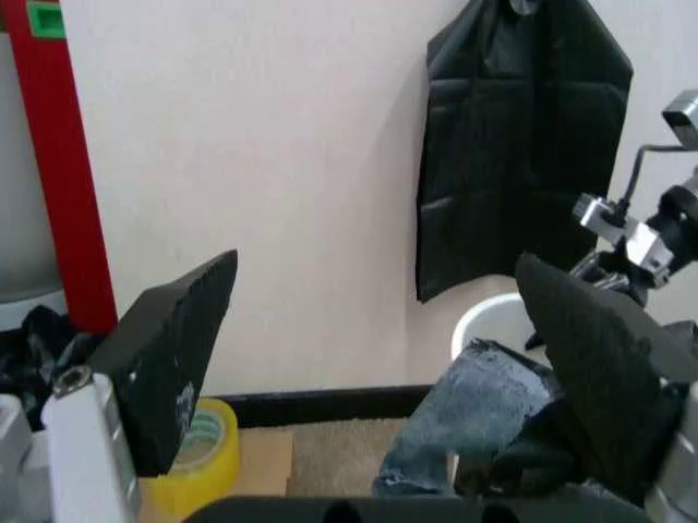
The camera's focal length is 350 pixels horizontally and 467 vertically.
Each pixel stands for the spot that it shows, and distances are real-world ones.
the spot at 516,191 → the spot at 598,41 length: 17.4cm.
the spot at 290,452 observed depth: 52.9cm.
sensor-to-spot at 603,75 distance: 47.4cm.
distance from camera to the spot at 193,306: 9.6cm.
